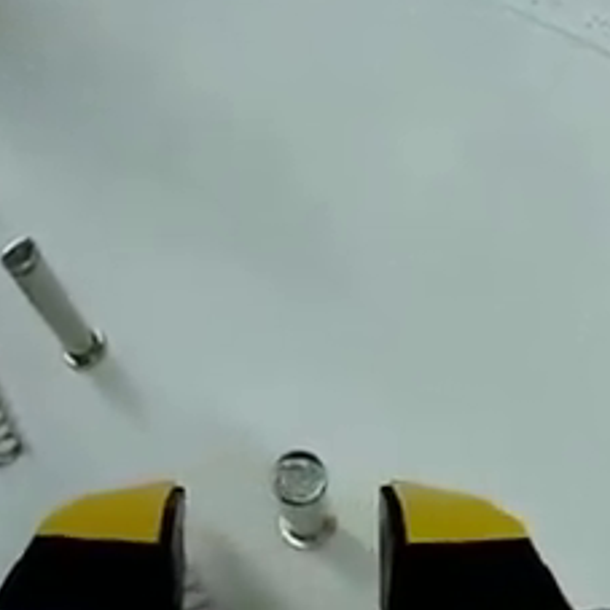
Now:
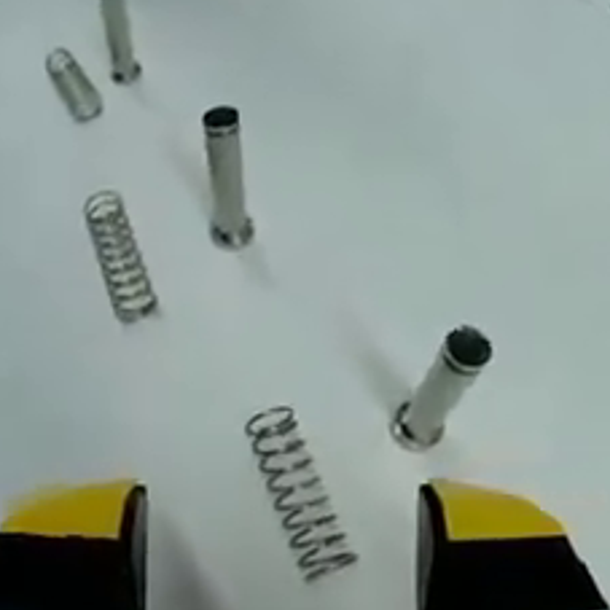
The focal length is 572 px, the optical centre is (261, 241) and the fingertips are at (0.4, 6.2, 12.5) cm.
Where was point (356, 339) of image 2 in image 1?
[225, 440]
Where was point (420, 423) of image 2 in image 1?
[302, 527]
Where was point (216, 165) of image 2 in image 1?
[35, 298]
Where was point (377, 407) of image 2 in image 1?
[259, 509]
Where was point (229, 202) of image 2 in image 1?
[66, 326]
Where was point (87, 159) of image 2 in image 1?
out of view
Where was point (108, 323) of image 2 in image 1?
out of view
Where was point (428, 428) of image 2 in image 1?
[315, 525]
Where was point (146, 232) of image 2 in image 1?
[3, 367]
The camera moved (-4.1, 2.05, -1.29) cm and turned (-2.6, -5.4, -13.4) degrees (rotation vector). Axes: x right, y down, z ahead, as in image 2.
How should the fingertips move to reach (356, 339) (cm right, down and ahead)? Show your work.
Match in image 1: (225, 440)
Lens distortion: small
Corrected for the turn = (225, 440) rotated by (2.6, 5.4, 13.4) degrees = (237, 403)
Shift in x = 237 - 356 = -119 px
Pixels from centre = 237 - 261 = -24 px
Depth = (focal length · move right - pixels from centre · move ahead) / shift = (572 · (-4.1) - (-24) · (-1.29)) / (-119) = (-2345.2 - 30.96) / (-119) = -2376.16 / (-119) = 20.0 cm
Right of the camera = (x - centre x) · depth / focal length = (356 - 261) · 20.0 / 572 = 3.3 cm
Down from the camera = (y - centre y) · depth / focal length = (339 - 241) · 20.0 / 572 = 3.4 cm
From the fingertips = (right, down, depth) - fingertips = (3.3, 3.4, 20.0) - (0.4, 6.2, 12.5) = (2.9, -2.8, 7.5) cm
Between the fingers? no
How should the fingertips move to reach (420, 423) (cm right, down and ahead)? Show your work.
Match in image 1: (302, 527)
Lens distortion: too large to triangulate
Estimated depth ≈ 15.7 cm
Right of the camera ≈ 4.7 cm
Down from the camera ≈ 5.3 cm
From the fingertips = (right, down, depth) - fingertips = (4.7, 5.3, 15.7) - (0.4, 6.2, 12.5) = (4.3, -0.9, 3.2) cm
Between the fingers? no
